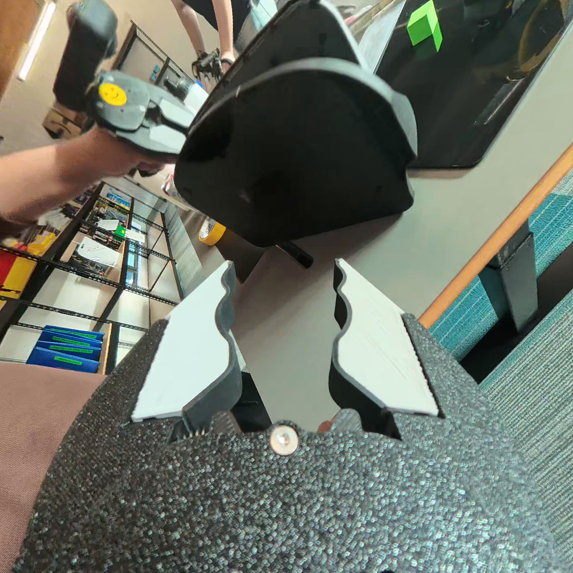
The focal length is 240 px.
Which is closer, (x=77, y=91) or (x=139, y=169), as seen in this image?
(x=77, y=91)

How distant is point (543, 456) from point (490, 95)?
0.873 meters

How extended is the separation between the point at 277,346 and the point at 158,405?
25.6cm

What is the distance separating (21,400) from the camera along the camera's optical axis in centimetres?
22.0

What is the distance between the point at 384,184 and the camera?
0.221 meters

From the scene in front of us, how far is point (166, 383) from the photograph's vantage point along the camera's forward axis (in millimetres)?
67

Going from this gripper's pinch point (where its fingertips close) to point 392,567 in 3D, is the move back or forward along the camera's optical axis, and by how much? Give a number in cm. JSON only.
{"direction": "back", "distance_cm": 11.6}

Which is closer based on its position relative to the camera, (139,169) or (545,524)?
(139,169)

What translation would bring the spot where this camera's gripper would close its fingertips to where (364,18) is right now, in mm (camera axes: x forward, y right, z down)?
(300, 147, -492)

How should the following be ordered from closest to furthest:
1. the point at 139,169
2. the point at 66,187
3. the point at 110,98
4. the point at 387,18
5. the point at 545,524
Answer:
the point at 110,98
the point at 66,187
the point at 139,169
the point at 387,18
the point at 545,524

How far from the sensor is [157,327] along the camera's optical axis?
8.6 centimetres

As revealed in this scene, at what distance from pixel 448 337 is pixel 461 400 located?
966 mm

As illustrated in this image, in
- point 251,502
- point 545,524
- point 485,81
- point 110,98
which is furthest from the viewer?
point 545,524

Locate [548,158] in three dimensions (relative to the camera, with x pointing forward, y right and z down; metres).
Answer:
(0.184, 0.201, -0.099)

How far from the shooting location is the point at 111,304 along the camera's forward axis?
86.04 inches

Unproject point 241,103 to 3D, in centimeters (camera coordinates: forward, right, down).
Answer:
(17.3, -3.2, -13.2)

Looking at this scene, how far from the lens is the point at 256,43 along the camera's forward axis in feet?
0.634

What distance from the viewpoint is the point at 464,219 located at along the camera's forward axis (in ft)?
0.691

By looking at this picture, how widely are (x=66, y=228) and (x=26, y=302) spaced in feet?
4.742

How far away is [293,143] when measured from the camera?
19.8 centimetres

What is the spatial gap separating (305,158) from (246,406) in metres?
0.472

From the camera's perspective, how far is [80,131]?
4404 mm

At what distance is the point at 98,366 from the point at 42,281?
1680 millimetres

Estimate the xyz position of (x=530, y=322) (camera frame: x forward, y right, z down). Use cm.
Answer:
(71.0, 72.0, 10.5)

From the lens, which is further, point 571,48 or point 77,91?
point 77,91

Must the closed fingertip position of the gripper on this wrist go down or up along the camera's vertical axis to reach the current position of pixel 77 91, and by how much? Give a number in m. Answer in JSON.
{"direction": "up", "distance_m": 0.191}

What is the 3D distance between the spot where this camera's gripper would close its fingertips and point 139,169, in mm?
336
